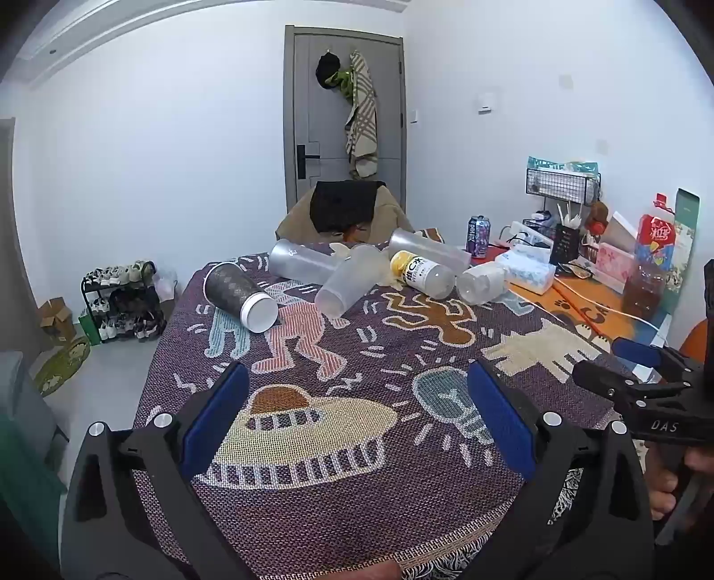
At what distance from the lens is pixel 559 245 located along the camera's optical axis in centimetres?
69.9

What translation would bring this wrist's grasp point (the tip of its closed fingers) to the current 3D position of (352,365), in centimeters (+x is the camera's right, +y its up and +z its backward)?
(-0.5, -6.7, -21.4)

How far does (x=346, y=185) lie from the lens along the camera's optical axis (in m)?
1.166

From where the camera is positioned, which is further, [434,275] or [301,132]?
[301,132]

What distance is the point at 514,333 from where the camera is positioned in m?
0.387

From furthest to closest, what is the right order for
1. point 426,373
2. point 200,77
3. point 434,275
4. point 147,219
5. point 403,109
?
point 403,109, point 147,219, point 200,77, point 434,275, point 426,373

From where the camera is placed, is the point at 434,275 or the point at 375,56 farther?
the point at 375,56

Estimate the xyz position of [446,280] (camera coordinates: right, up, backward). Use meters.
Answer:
(0.164, 0.011, -0.487)

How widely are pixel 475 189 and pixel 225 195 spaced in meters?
1.547

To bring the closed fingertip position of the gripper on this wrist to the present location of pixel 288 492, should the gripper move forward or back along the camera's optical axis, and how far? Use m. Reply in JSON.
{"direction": "forward", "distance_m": 0.052}

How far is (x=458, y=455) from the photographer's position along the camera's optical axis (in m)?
0.215

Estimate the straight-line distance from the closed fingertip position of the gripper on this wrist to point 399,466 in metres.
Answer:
0.158

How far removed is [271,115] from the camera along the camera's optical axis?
1490 millimetres

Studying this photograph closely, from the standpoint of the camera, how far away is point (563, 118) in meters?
0.689

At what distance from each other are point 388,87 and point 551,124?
131.6cm

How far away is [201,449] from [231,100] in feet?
6.455

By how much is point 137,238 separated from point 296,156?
1.292 meters

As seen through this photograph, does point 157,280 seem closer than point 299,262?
No

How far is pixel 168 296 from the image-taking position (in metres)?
1.554

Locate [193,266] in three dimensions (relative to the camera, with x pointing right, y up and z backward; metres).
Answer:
(-1.173, 0.140, -1.713)

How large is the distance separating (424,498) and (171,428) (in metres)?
0.213

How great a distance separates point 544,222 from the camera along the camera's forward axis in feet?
2.585

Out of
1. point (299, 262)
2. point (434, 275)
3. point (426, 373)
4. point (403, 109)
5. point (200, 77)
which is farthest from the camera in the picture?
point (403, 109)

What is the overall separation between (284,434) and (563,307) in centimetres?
57.6

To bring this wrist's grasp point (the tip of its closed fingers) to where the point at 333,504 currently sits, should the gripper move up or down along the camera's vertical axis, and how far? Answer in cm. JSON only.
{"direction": "down", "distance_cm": 14.8}

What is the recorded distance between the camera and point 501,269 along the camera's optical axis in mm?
476

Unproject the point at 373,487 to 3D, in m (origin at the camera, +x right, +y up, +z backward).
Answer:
(0.014, -0.175, -0.191)
